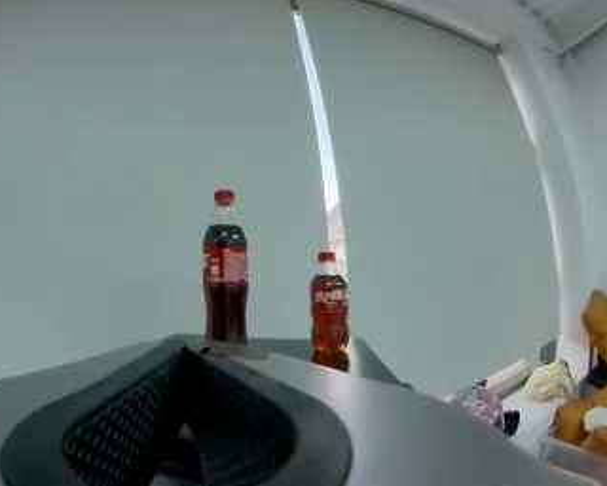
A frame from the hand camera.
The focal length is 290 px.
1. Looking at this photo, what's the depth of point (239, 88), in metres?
0.915 metres
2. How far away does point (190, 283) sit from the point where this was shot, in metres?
0.784 metres
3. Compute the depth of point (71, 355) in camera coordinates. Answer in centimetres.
61.1 centimetres
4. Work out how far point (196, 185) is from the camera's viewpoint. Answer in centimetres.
81.3 centimetres
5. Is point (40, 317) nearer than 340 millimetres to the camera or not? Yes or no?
no
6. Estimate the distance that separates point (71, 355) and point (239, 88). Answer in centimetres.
104.3 centimetres
